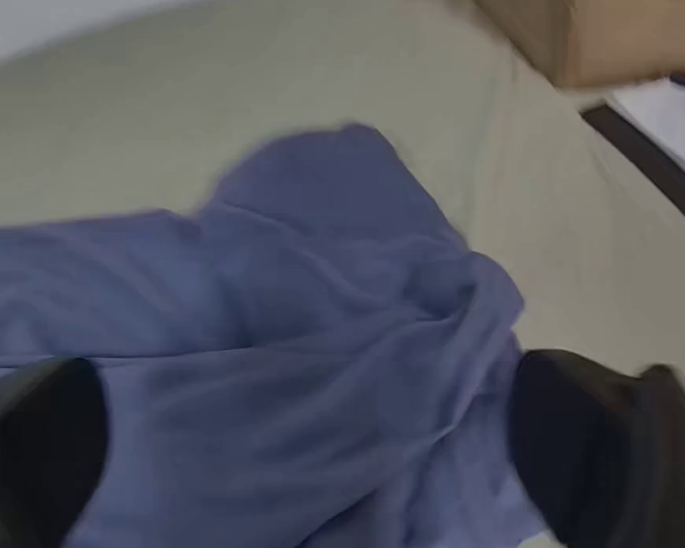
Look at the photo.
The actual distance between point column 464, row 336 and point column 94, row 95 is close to 59.2 centimetres.
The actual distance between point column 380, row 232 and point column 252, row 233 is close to 8.8 centimetres.
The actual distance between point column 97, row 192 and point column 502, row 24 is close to 52.3 centimetres.
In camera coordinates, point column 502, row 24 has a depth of 49.1 centimetres.
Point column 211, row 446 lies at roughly 23.4 centimetres from the camera.
